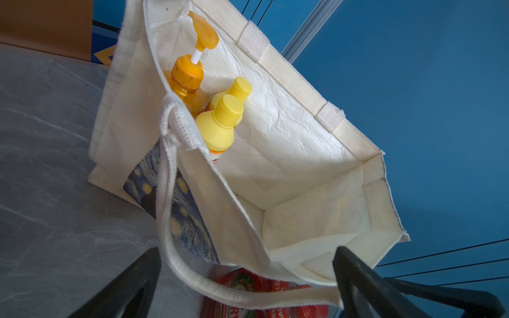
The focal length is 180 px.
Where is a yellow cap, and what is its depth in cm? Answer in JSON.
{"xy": [228, 110], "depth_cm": 20.2}
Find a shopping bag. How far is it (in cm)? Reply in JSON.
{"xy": [292, 197], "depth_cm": 40.1}
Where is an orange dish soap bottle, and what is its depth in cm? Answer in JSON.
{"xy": [184, 77], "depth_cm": 21.4}
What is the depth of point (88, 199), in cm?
27.2
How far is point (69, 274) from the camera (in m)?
0.222
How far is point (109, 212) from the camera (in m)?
0.278
